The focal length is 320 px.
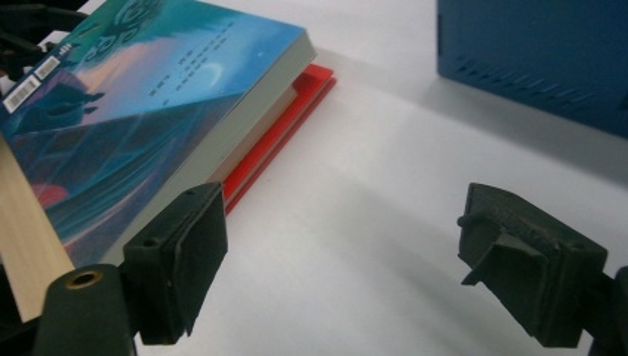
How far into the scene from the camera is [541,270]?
0.214 ft

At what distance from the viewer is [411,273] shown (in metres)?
0.143

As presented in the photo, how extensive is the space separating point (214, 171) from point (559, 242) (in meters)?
0.152

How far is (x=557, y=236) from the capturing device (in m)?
0.065

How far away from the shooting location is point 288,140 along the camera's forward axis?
20.2 cm

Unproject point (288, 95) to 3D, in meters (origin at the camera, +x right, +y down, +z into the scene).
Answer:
(-0.015, -0.051, 0.196)

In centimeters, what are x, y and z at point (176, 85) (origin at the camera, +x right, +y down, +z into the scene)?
(-8.1, -5.6, 19.2)

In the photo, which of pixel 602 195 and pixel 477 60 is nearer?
pixel 602 195

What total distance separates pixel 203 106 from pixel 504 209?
0.495ft

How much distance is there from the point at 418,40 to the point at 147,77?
178 mm

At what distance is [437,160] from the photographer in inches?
6.44

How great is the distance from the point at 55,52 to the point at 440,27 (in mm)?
317

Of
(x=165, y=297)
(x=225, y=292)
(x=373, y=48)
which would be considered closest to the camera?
(x=165, y=297)

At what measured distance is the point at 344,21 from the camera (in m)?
0.241

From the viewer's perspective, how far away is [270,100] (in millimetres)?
180

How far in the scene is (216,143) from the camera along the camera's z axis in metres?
0.168

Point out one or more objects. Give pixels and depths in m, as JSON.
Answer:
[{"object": "red book", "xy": [286, 117], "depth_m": 0.198}, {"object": "teal book", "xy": [139, 95], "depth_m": 0.201}]

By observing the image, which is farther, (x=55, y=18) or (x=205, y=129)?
(x=55, y=18)
